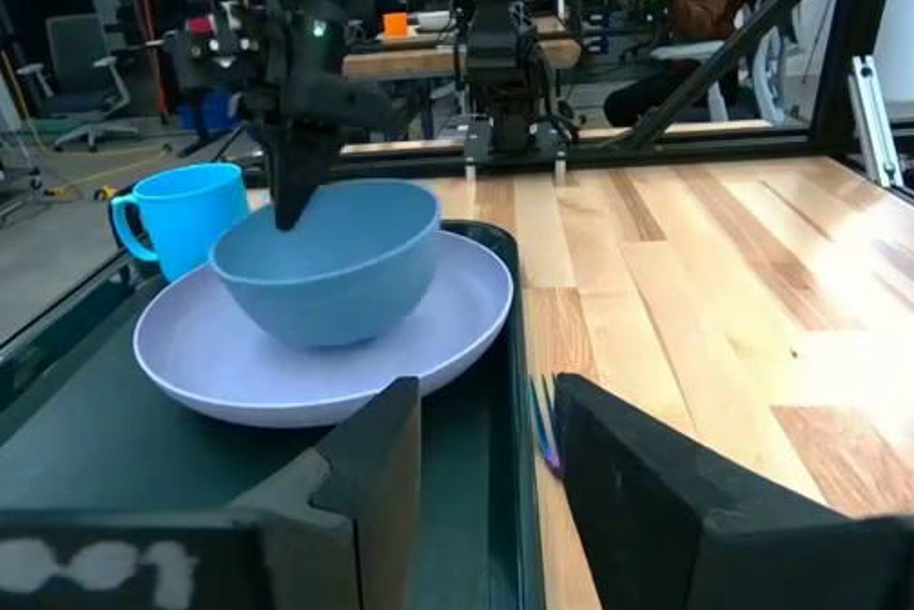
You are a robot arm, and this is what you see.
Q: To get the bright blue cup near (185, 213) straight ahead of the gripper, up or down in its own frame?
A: down
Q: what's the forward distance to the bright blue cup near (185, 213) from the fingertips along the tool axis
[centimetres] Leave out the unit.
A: 36.3
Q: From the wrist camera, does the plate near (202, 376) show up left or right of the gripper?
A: left
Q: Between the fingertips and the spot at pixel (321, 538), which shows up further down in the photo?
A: the spot at pixel (321, 538)
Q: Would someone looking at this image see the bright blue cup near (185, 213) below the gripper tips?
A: no
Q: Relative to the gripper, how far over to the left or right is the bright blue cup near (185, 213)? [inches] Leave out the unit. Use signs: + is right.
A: -8.4
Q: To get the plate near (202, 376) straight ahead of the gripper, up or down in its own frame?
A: down
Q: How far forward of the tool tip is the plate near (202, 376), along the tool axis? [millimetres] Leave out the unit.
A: 242
